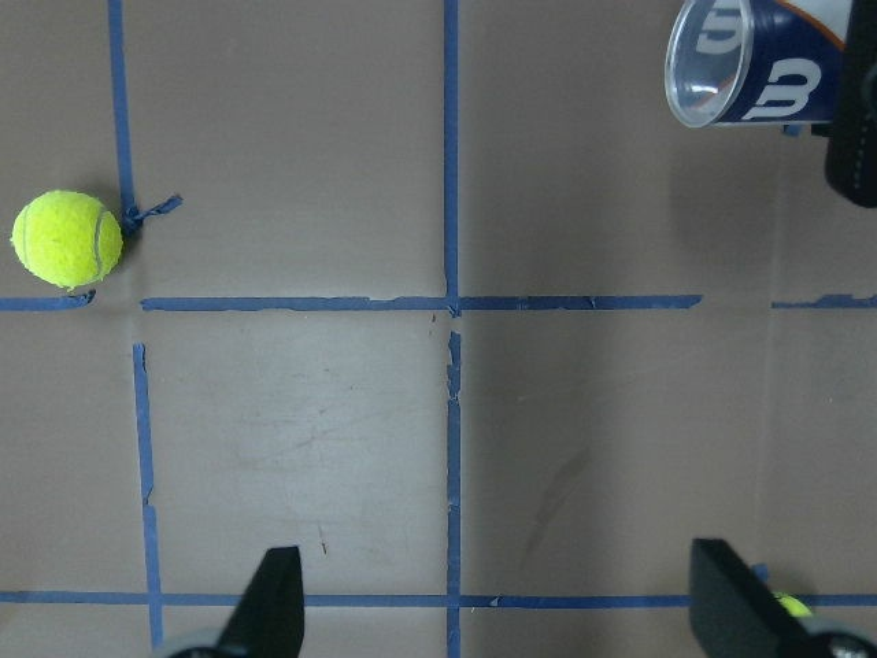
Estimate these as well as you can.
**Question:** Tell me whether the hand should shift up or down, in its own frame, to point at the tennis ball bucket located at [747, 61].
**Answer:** Up.

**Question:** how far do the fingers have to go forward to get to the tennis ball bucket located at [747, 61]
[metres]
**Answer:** 0.168m.

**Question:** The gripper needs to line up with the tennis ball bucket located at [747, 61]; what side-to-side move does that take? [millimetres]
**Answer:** Right by 137mm.

